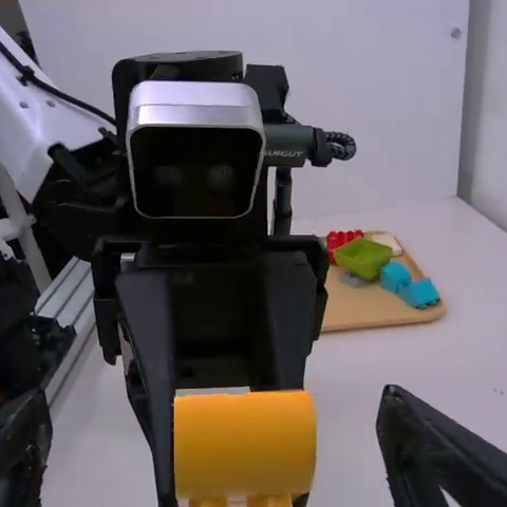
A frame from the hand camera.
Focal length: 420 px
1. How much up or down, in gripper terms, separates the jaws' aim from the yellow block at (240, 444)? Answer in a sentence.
In the gripper frame, the vertical correction needed to align with the yellow block at (240, 444) is 0.1 cm down.
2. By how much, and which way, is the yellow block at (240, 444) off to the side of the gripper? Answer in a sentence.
The lateral move that lines the hand up with the yellow block at (240, 444) is 0.5 cm right.
